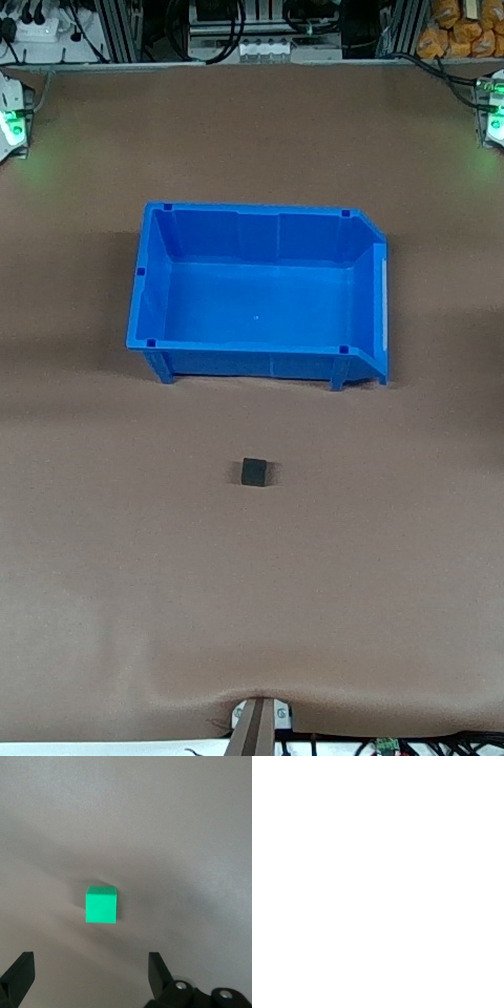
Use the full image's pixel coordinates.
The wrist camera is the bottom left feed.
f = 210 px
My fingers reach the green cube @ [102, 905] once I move 1 cm right, 4 cm up and 6 cm forward.
